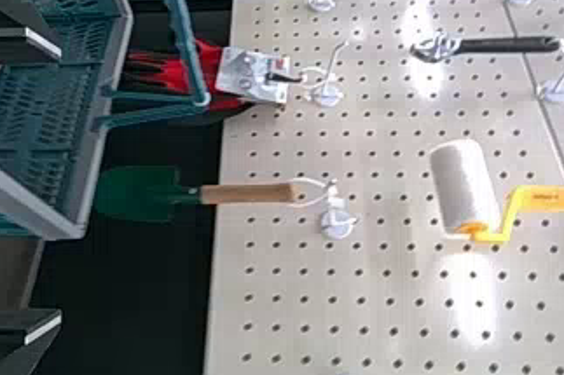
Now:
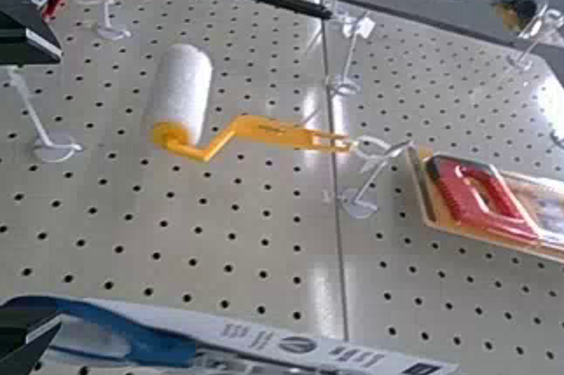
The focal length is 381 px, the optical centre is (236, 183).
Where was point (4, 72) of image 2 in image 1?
[269, 163]
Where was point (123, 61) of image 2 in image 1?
[349, 126]
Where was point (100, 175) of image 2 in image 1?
[379, 241]
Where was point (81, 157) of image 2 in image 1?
[358, 228]
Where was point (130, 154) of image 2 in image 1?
[392, 216]
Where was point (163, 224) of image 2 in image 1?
[441, 273]
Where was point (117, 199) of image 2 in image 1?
[401, 259]
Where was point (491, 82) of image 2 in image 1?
out of view
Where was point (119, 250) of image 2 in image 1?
[417, 301]
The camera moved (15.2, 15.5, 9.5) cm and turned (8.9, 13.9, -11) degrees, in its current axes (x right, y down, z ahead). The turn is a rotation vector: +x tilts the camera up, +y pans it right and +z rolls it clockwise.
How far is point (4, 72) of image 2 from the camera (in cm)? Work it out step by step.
Match in image 1: (269, 163)
Lens distortion: small
With the camera's turn undone = (269, 163) rotated by (-8.9, -13.9, 11) degrees = (174, 220)
Shift in x = 174 − 4 = 170 px
Pixels from centre = 174 − 236 = -62 px
Depth = (focal length × move right − pixels from centre × move ahead) ÷ shift = (381 × 15.2 − (-62) × 9.5) ÷ 170 = (5791.2 − (-589)) ÷ 170 = 6380.2 ÷ 170 = 37.5 cm
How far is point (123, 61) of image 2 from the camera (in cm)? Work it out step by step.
Match in image 1: (349, 126)
Lens distortion: small
With the camera's turn undone = (349, 126) rotated by (-8.9, -13.9, 11) degrees = (256, 199)
Shift in y = 199 − 61 = 138 px
Pixels from centre = 199 − 183 = 16 px
Depth = (focal length × move down − pixels from centre × move ahead) ÷ shift = (381 × 15.5 − 16 × 9.5) ÷ 138 = (5905.5 − 152) ÷ 138 = 5753.5 ÷ 138 = 41.7 cm
